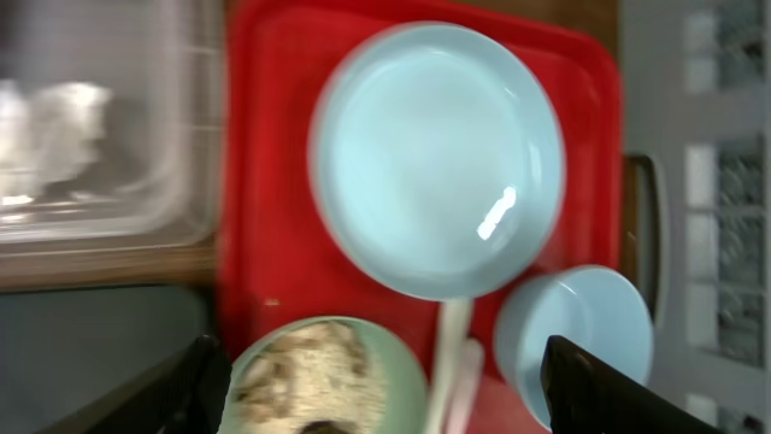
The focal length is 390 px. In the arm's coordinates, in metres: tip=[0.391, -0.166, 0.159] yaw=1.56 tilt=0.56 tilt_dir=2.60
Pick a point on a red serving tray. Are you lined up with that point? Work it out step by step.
Red serving tray: at (290, 279)
Spot straight below the gripper: (306, 274)
Offset right in the picture ≈ -0.010 m
Offset up in the picture ≈ -0.002 m
Picture right, in the arm's axes = (cos(yaw), sin(yaw)) = (cos(1.56), sin(1.56)) = (0.011, 1.000)
Picture up, in the arm's axes = (-sin(yaw), cos(yaw)) = (-1.000, 0.011)
Move = offset right * picture right + offset up * picture up = -0.010 * (0.011, 1.000) + (-0.002) * (-1.000, 0.011) = (0.002, -0.010) m
Goal = tip + move = (0.391, -0.166) + (0.002, -0.010) = (0.393, -0.176) m
Length of the move = sqrt(0.002^2 + (-0.010)^2) = 0.010 m
Lined up (within 0.02 m)? 0.010 < 0.02, so yes
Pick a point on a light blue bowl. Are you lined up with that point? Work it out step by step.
Light blue bowl: at (582, 303)
Spot straight below the gripper: (306, 274)
Offset right in the picture ≈ 0.221 m
Offset up in the picture ≈ -0.031 m
Picture right, in the arm's axes = (cos(yaw), sin(yaw)) = (cos(1.56), sin(1.56)) = (0.011, 1.000)
Picture up, in the arm's axes = (-sin(yaw), cos(yaw)) = (-1.000, 0.011)
Move = offset right * picture right + offset up * picture up = 0.221 * (0.011, 1.000) + (-0.031) * (-1.000, 0.011) = (0.033, 0.221) m
Goal = tip + move = (0.391, -0.166) + (0.033, 0.221) = (0.424, 0.055) m
Length of the move = sqrt(0.033^2 + 0.221^2) = 0.223 m
Lined up (within 0.02 m)? 0.223 >= 0.02, so no
